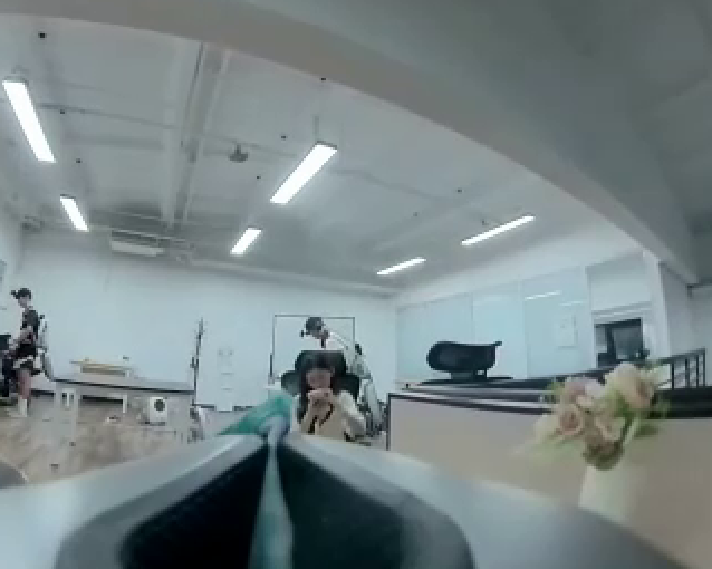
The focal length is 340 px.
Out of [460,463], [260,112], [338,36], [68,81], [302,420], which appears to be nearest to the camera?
[460,463]

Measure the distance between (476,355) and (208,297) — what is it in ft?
16.19

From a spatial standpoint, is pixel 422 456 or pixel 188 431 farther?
pixel 188 431

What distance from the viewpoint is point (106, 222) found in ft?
14.68

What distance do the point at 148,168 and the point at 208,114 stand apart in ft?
4.71

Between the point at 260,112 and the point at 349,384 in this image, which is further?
the point at 260,112

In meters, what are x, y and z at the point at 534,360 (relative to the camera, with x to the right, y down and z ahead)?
(2.714, 1.135, 4.971)

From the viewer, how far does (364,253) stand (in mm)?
6579

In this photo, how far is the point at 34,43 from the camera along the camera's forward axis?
1548 mm

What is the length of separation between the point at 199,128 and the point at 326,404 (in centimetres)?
305.2

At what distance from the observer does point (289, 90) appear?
2.94 meters

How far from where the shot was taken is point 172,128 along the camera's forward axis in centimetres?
291.1

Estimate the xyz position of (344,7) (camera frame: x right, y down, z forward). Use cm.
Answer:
(0.9, -103.3, 104.9)

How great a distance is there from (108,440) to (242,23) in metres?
3.96

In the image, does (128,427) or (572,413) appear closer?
(572,413)

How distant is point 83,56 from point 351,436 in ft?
11.84

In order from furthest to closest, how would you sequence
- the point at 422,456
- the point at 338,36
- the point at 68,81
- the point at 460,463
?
1. the point at 68,81
2. the point at 338,36
3. the point at 422,456
4. the point at 460,463

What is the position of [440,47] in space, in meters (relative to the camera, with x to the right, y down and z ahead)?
(0.419, -1.024, 1.313)

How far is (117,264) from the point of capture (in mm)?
4616

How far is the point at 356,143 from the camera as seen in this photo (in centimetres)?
383.9

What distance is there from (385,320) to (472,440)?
575.2 centimetres

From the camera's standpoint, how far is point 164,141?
3213 mm

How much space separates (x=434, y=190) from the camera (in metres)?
4.85
